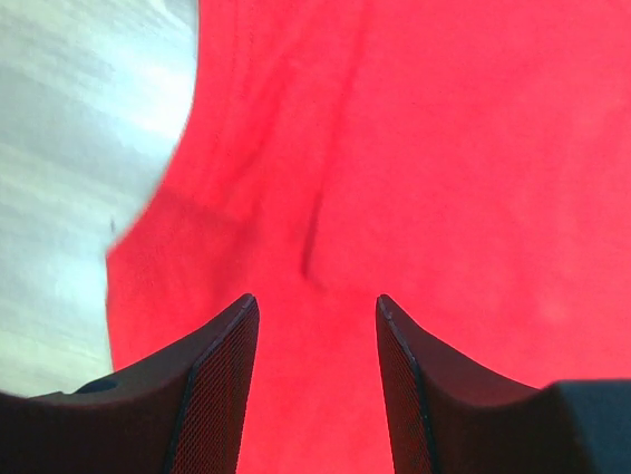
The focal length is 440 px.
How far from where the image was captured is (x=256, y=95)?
0.700ft

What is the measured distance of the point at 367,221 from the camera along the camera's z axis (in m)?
0.231

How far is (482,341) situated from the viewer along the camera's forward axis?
257mm

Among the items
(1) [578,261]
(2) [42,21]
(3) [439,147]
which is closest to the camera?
(2) [42,21]

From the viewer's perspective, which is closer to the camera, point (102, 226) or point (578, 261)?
point (102, 226)

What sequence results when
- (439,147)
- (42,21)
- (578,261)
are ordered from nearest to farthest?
(42,21) < (439,147) < (578,261)

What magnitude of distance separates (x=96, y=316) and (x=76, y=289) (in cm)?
1.6

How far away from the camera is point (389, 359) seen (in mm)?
116

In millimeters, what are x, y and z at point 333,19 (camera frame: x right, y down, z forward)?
(9, -105, 214)

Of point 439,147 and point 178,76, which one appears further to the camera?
point 439,147

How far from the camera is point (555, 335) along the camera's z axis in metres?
0.266

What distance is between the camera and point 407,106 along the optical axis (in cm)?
22.6

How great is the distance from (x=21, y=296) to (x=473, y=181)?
23.6 cm

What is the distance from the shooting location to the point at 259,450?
9.52 inches

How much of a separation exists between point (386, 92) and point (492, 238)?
10.2 centimetres

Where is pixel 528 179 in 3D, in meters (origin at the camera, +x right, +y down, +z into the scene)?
(0.123, -0.033, 0.246)

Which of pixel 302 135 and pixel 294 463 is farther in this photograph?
pixel 294 463

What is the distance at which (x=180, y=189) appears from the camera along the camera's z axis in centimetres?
21.4

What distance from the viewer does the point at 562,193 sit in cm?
25.2

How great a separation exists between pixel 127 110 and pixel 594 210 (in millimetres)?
265

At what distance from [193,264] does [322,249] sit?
0.066 m

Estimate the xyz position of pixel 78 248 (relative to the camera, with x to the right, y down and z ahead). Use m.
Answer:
(-0.113, 0.005, 0.211)

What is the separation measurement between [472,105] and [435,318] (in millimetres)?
119
